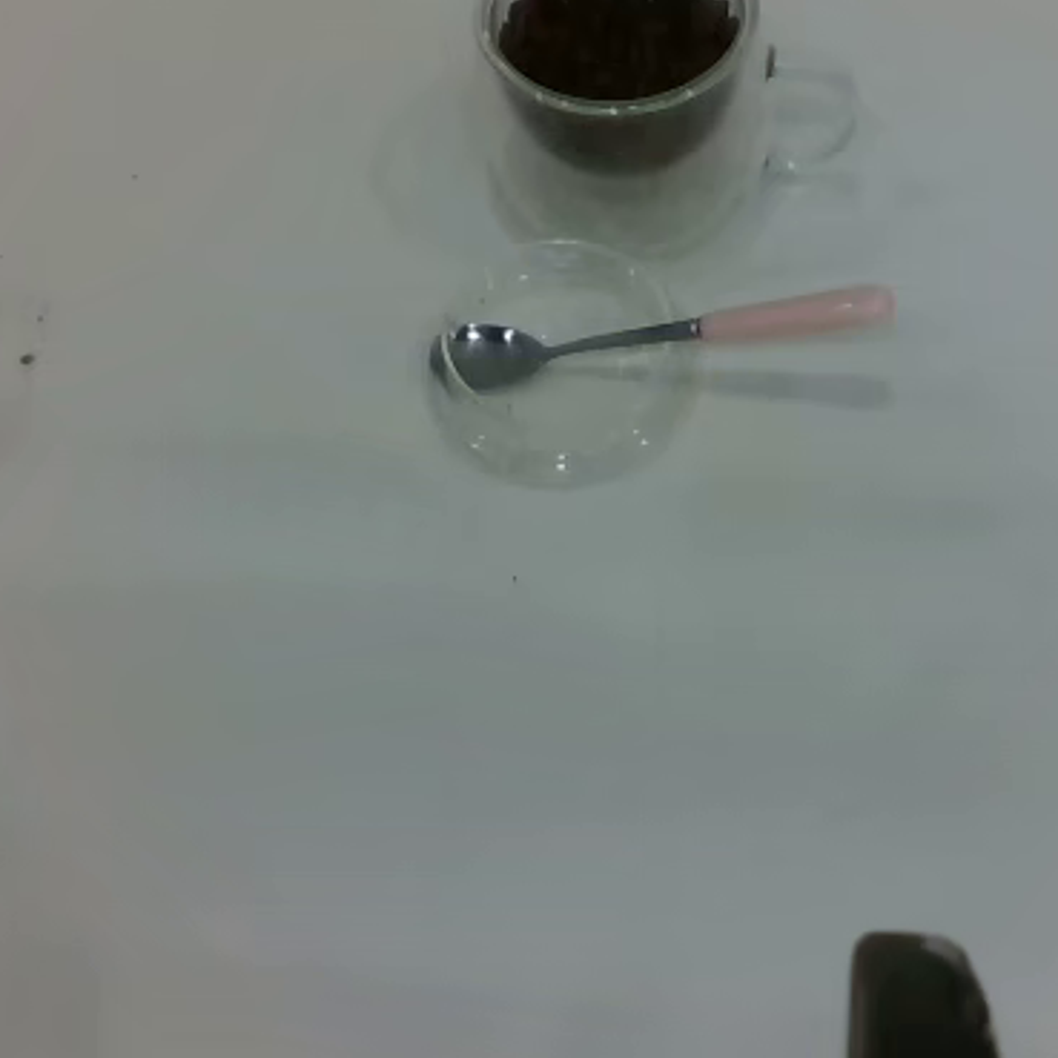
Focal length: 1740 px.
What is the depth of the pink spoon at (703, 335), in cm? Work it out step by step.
True size ~ 14.5 cm
Edge pixels: (446, 361), (894, 316)
Size in the image = sqrt((894 - 446)**2 + (361 - 316)**2) = 450 px
Distance = focal length * true size / size in the image = 1740 * 14.5 / 450 = 56.1 cm
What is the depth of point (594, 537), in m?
0.536
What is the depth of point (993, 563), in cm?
52.7
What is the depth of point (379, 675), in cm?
51.6
